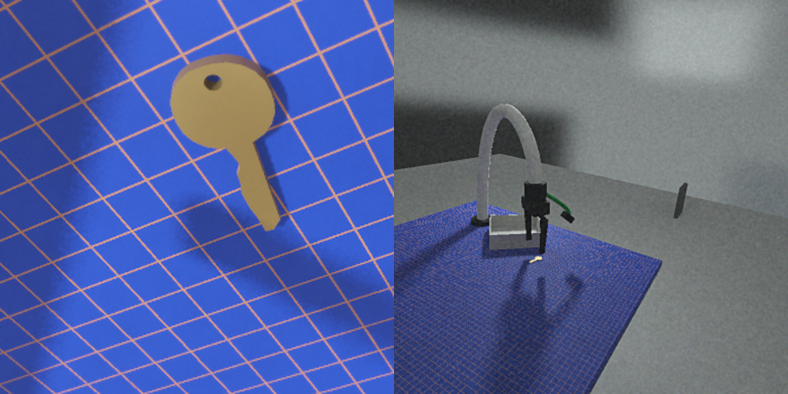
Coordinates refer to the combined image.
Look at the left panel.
What's the camera's distance to the spot at x=95, y=59? (in inches) Reply in plain English.
Answer:
From the lens, the spot at x=95, y=59 is about 6.0 in away.
Please estimate how far the spot at x=200, y=252 lies from the key near x=230, y=121. (in inches) Reply in plain English.
Answer:
distance from the spot at x=200, y=252 to the key near x=230, y=121 is roughly 1.8 in
Estimate the true distance between the spot at x=127, y=127 and the spot at x=95, y=59. (in inches) Reply in plain English.
Answer:
Between the spot at x=127, y=127 and the spot at x=95, y=59, the distance is 0.7 in.
Give the depth of the key near x=230, y=121 relative to the camera. (in inches) Reply in plain English.
Answer:
From where the picture was taken, the key near x=230, y=121 is about 6.2 in away.
Is the spot at x=152, y=272 further away from the camera than the spot at x=127, y=127? True or false?
Answer:
true
The spot at x=266, y=208 and the spot at x=152, y=272: distance? (in inches) Reply in plain English.
Answer:
Measured point to point, the spot at x=266, y=208 and the spot at x=152, y=272 are 1.6 in apart.
